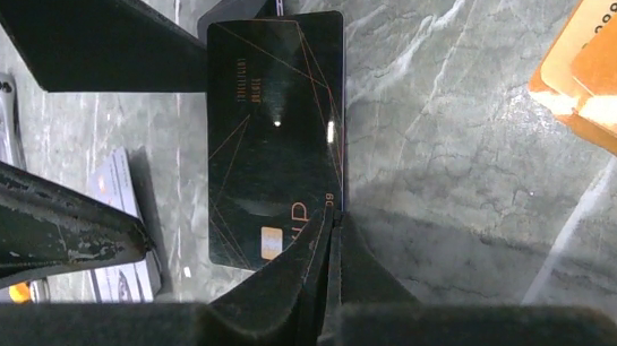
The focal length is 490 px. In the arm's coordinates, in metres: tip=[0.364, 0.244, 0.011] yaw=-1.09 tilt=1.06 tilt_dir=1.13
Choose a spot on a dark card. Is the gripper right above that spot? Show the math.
Dark card: pixel (276, 57)
Going straight down, the gripper lands at: (350, 218)
Offset right in the picture ≈ -0.021 m
Offset up in the picture ≈ 0.050 m
Picture right, in the arm's axes = (cos(yaw), sin(yaw)) = (cos(-1.09), sin(-1.09)) = (0.462, -0.887)
Picture up, in the arm's axes = (-sin(yaw), cos(yaw)) = (0.887, 0.462)
Move = offset right × picture right + offset up × picture up = -0.021 × (0.462, -0.887) + 0.050 × (0.887, 0.462) = (0.035, 0.042) m
Goal = tip + move = (0.364, 0.244) + (0.035, 0.042) = (0.399, 0.286) m
Distance to move = √(0.035² + 0.042²) = 0.055 m
Lined up (within 0.02 m)? 0.055 ≥ 0.02, so no
